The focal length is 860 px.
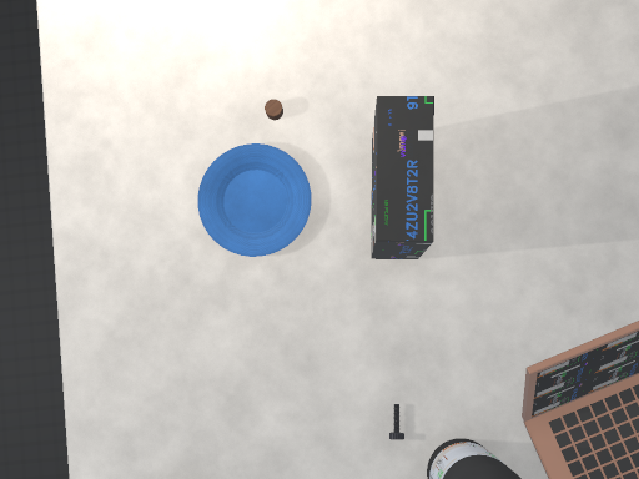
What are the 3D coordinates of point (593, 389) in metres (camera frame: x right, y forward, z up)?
(0.340, 1.072, -0.187)

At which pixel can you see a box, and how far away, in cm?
(402,177), 92.3 cm

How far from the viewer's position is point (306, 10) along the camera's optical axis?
1170mm

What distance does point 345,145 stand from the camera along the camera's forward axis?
45.17 inches

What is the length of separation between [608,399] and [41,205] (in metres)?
1.446

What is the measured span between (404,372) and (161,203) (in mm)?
390

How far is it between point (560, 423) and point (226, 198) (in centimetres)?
51.6

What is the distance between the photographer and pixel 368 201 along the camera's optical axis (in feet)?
3.732

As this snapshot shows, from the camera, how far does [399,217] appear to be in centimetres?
91.8

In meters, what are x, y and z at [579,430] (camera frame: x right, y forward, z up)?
(0.326, 1.082, -0.240)

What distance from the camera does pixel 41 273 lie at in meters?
2.041

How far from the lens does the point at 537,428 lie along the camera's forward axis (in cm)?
108.5

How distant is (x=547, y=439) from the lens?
108.3 cm

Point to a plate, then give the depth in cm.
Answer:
(253, 200), 113.9 cm

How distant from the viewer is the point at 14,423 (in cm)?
200.3

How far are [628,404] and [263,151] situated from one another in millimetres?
565
